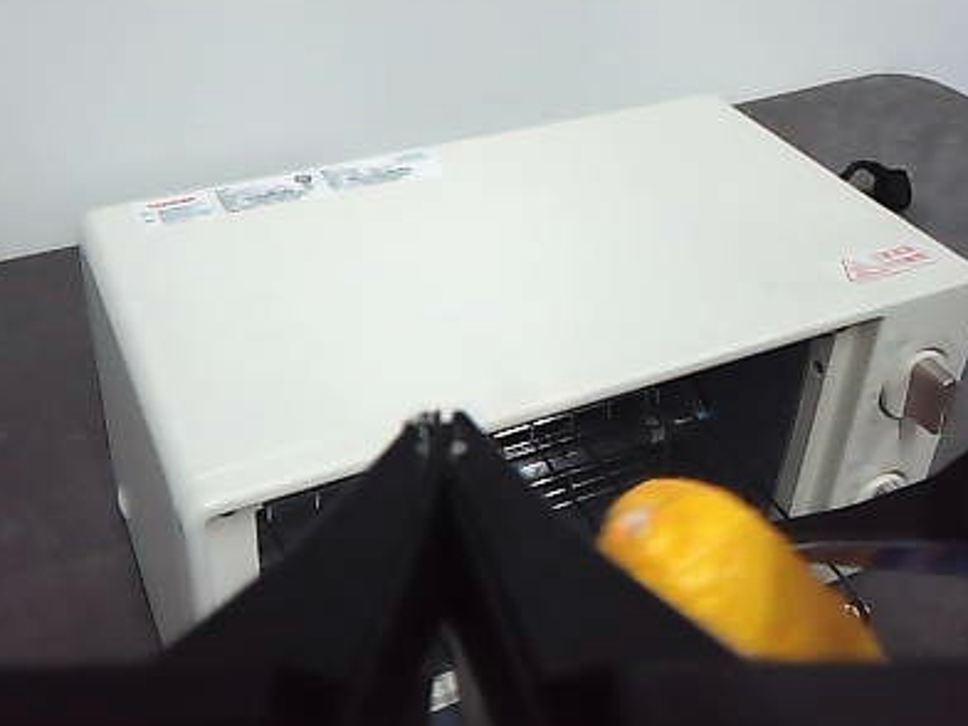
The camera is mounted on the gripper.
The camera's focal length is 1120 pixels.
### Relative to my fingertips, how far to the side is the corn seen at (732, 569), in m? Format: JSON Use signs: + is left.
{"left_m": -0.068}

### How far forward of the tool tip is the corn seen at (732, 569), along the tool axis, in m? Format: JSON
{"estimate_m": 0.117}

